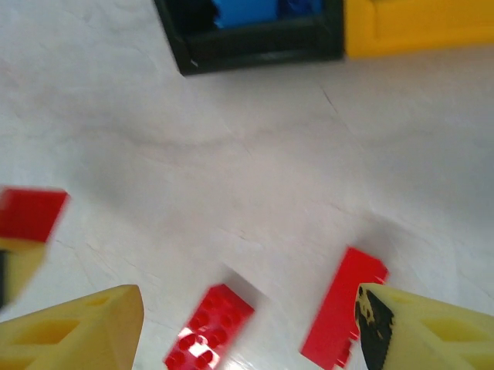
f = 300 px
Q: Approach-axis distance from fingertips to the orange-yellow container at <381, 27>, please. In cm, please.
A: Around 11.7 cm
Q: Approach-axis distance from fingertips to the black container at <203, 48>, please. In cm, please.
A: Around 16.3 cm
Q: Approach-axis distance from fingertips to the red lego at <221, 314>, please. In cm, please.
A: Around 7.0 cm
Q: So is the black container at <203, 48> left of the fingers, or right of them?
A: Left
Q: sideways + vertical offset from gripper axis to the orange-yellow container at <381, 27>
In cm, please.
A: Right: 7.3 cm, then up: 7.8 cm
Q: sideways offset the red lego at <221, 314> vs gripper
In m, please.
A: Left: 0.016 m
